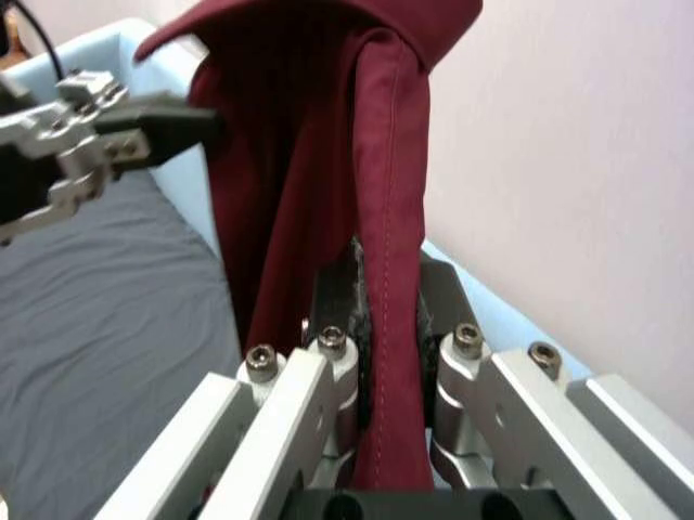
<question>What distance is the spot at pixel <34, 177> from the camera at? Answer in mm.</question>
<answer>I'd estimate 188 mm.</answer>
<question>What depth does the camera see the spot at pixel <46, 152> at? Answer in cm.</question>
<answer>Roughly 18.4 cm.</answer>
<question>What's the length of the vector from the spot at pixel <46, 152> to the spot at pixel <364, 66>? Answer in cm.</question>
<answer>I get 17.7 cm.</answer>
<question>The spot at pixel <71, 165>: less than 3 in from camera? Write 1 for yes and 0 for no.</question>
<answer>0</answer>
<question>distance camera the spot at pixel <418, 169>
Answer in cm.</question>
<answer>It's roughly 11.5 cm from the lens.</answer>
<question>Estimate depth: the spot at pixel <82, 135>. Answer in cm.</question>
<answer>Approximately 19.1 cm.</answer>
